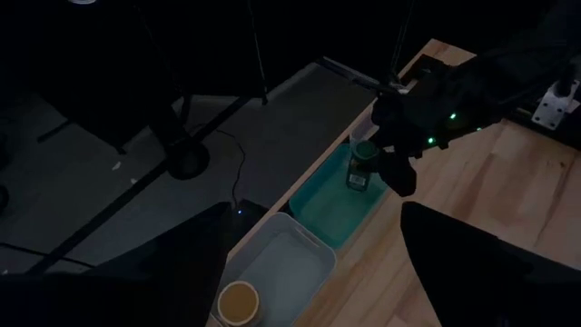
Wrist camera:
- fingertip-to-green-topped spice jar at (360, 169) lateral offset: Right: 10.9 centimeters
- forward end effector travel left to the green-topped spice jar at (360, 169): 39.3 centimeters
